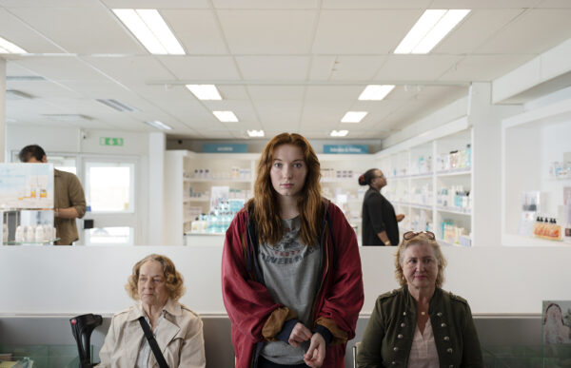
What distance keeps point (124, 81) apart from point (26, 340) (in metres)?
3.15

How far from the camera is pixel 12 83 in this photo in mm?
4879

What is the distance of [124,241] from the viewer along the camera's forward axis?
9.16 metres

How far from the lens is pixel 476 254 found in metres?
2.58

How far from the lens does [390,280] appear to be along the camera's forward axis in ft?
8.32

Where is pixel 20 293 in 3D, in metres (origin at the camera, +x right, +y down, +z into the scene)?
(-1.71, 0.71, 2.56)

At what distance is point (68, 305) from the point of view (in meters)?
2.55

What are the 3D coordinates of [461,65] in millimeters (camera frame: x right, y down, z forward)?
(1729, -1171, 3920)

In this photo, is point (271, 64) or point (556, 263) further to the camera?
point (271, 64)

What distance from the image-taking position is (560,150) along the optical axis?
3.89 meters

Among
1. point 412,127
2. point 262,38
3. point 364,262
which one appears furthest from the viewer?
point 412,127

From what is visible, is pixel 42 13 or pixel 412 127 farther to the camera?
pixel 412 127

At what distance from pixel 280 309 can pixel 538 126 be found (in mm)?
3808

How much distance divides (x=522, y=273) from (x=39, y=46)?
4263 mm

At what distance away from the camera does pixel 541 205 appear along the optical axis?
399 cm

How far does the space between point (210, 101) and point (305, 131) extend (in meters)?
3.47

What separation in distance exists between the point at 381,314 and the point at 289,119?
18.6 ft

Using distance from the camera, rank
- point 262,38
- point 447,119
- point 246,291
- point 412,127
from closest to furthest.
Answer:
1. point 246,291
2. point 262,38
3. point 447,119
4. point 412,127

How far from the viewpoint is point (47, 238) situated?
10.1 ft

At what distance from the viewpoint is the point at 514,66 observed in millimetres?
3926

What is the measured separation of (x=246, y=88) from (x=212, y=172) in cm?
565

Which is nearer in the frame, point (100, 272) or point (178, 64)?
point (100, 272)

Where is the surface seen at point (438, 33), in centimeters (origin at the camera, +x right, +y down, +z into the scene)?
(122, -120, 318)
